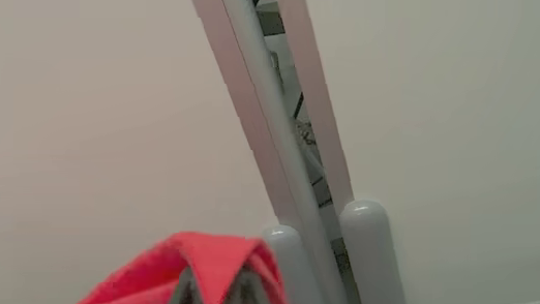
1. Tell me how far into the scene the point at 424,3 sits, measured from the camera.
About 13 inches.
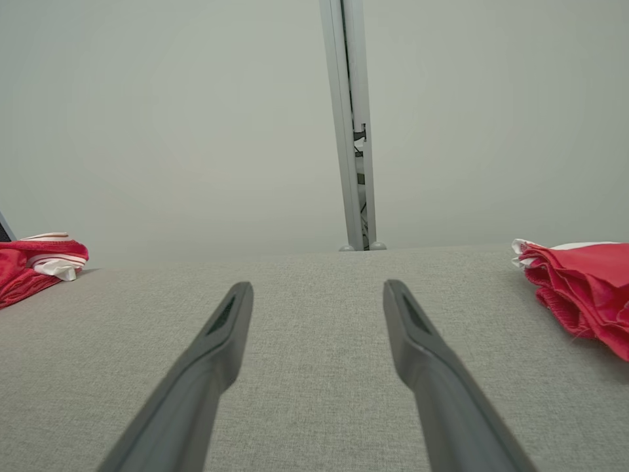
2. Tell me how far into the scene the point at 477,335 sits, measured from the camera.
About 11 inches.
